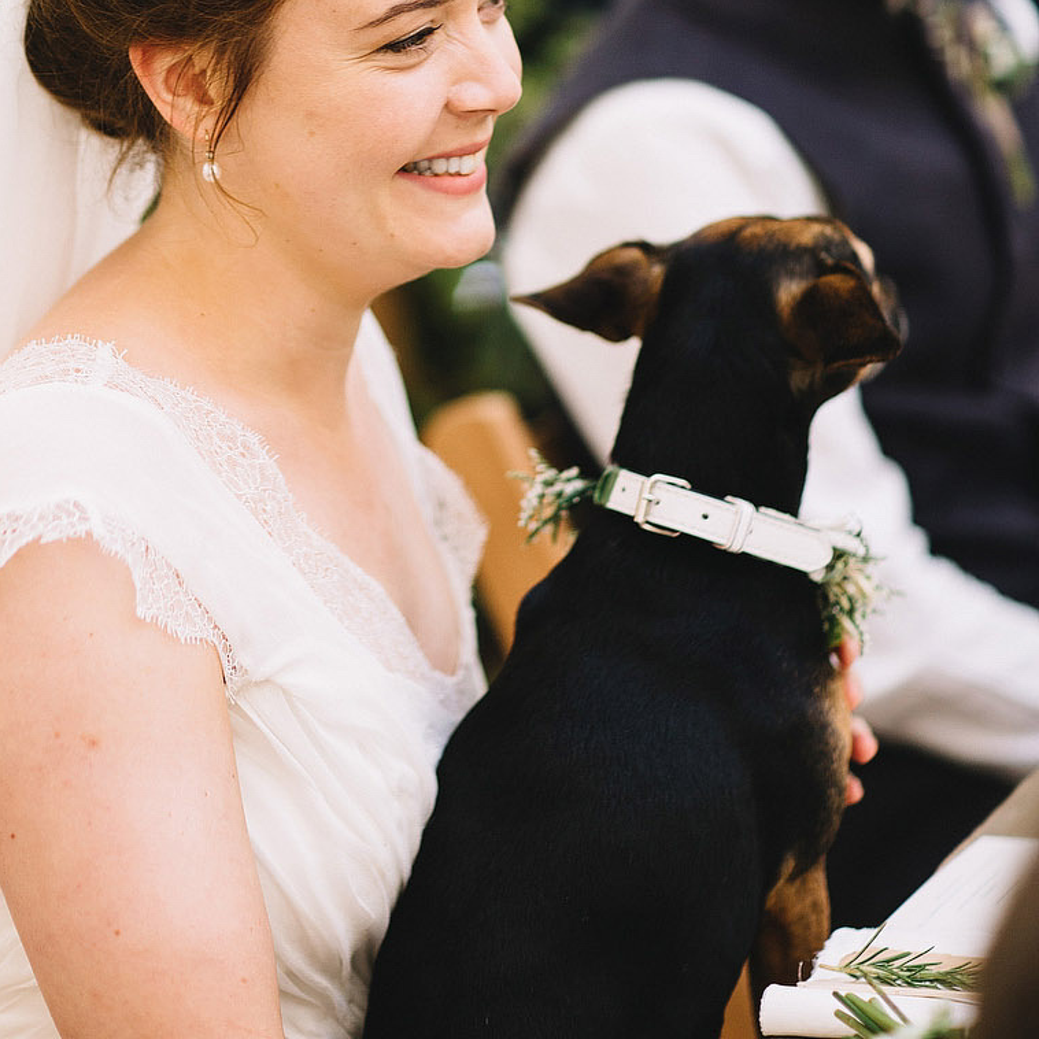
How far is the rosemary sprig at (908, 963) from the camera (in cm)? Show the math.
Endpoints: (841, 957), (977, 984)
Physical size ≈ 5.0 cm
Apparent size = √((977 - 841)² + (984 - 957)²) = 139 px
Focal length ≈ 4920 px
Depth = focal length · physical size / apparent size = 4920 · 5.0 / 139 = 177.0 cm
